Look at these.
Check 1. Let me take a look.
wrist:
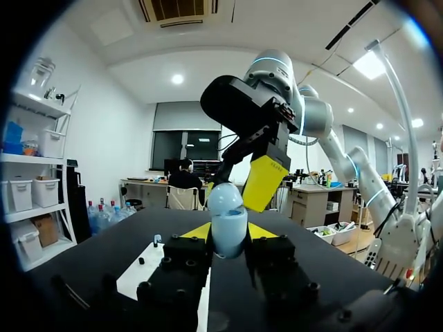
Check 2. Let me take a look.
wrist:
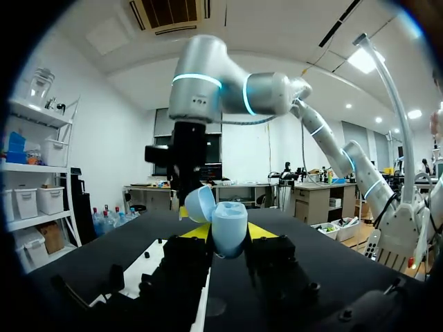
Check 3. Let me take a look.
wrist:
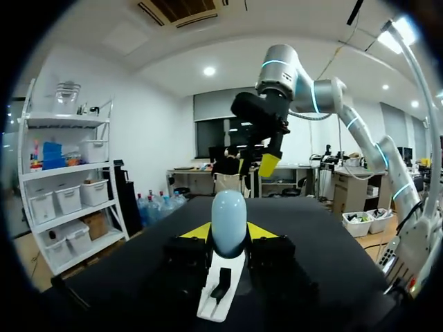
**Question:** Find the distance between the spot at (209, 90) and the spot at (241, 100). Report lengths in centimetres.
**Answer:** approximately 317.3 cm

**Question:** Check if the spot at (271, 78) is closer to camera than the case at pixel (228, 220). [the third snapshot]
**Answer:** no

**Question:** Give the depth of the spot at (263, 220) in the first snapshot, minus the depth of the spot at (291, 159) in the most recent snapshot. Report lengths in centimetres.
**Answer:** -219.4 cm

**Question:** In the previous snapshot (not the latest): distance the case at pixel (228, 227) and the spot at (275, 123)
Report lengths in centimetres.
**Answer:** approximately 331.9 cm

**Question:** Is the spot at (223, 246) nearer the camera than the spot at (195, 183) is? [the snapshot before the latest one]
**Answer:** yes

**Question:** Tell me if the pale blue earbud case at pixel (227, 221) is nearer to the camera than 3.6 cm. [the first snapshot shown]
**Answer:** no

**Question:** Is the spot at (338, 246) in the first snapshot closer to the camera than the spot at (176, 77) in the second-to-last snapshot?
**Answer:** no

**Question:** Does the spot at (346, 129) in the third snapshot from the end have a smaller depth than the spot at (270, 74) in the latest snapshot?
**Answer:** no

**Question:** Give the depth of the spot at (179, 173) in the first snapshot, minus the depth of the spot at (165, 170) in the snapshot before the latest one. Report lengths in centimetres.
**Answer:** -113.5 cm

